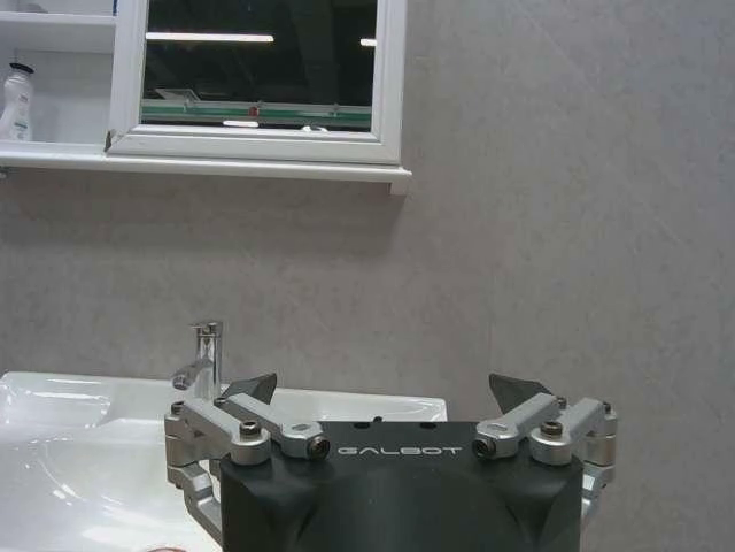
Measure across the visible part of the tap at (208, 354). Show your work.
Physical size ≈ 11.9 cm
Edges: (194, 390), (221, 322)
Size in the image = √((221 − 194)² + (390 − 322)²) = 73 px
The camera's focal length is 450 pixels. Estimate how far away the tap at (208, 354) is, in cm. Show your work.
Depth = focal length × physical size ÷ size in the image = 450 × 11.9 ÷ 73 = 73.4 cm
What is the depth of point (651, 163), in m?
0.78
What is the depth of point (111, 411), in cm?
76.4
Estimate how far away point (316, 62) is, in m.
0.73
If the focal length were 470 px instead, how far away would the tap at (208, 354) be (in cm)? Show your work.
Depth = focal length × physical size ÷ size in the image = 470 × 11.9 ÷ 73 = 76.6 cm
